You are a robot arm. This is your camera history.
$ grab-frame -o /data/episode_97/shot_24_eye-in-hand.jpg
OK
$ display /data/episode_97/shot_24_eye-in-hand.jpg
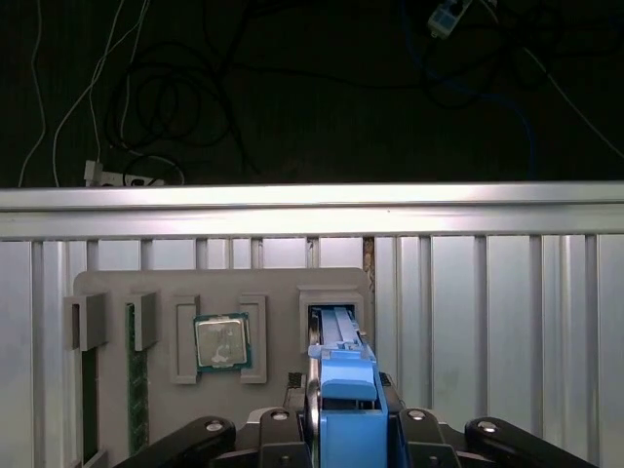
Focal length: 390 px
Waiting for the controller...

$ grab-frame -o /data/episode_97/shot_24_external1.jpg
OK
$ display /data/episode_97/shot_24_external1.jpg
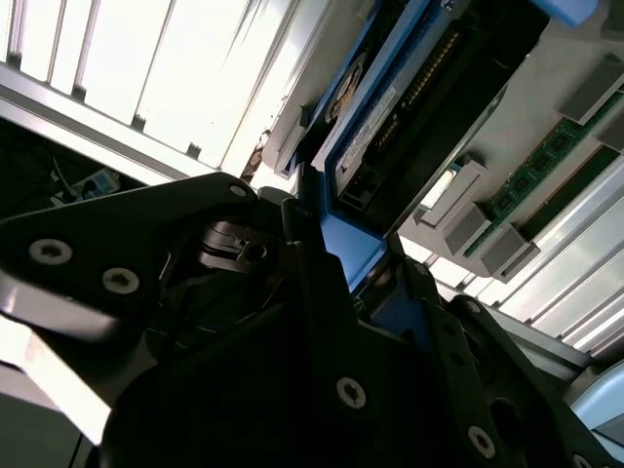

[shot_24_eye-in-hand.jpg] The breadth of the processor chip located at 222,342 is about 1.4 in.
